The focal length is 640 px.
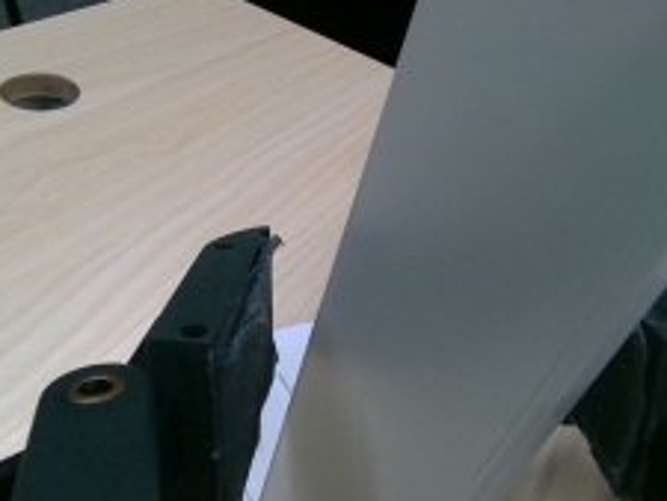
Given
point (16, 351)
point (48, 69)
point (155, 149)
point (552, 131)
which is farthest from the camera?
point (48, 69)

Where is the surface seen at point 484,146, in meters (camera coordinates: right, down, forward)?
(0.018, -0.013, 0.077)

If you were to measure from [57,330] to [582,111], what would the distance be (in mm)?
274

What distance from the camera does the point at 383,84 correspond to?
0.54m

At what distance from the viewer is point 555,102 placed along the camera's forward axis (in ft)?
0.22

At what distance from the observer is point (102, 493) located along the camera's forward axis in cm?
5.7

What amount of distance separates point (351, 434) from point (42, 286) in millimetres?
242

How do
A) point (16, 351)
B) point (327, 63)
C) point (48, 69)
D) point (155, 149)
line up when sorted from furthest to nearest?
point (327, 63), point (48, 69), point (155, 149), point (16, 351)

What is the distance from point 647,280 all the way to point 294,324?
0.863ft

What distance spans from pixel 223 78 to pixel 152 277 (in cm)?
22.0

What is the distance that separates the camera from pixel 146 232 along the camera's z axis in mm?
347

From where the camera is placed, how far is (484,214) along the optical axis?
0.253 feet

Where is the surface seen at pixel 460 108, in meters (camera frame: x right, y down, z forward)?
(0.016, -0.018, 0.080)

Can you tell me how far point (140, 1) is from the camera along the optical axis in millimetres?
569

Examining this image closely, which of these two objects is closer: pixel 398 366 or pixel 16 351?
pixel 398 366

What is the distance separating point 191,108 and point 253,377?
38.4cm

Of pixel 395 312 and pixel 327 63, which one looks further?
pixel 327 63

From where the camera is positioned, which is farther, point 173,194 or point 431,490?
point 173,194

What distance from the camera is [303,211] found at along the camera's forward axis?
15.16 inches

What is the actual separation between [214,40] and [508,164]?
50.5cm

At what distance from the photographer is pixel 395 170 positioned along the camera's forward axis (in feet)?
0.30

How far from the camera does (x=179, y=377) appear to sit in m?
0.08

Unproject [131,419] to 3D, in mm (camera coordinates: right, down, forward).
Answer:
(-21, 17, 66)
